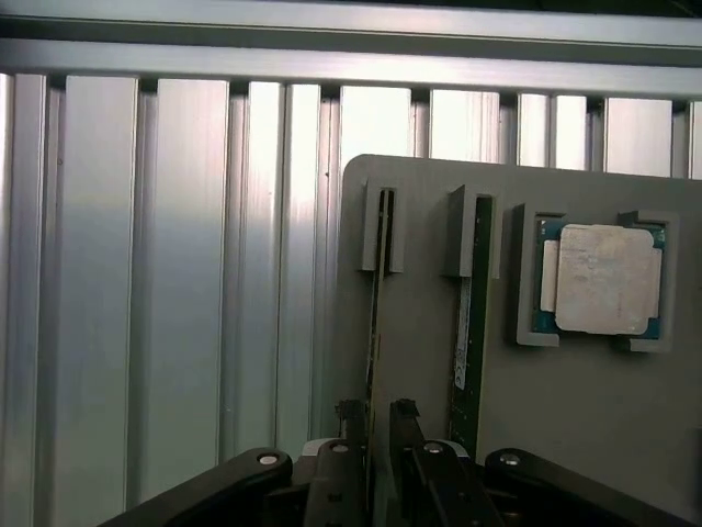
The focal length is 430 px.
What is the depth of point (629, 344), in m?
0.17
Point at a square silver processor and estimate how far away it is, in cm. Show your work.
Position in the image: (608, 264)
Endpoints: (604, 334), (610, 226)
Size in the image = sqrt((610 - 604)^2 + (334 - 226)^2) = 108 px
True size ≈ 4.3 cm
Distance = focal length * true size / size in the image = 430 * 4.3 / 108 = 17.1 cm
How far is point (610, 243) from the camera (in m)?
0.17
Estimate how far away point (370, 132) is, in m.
0.19
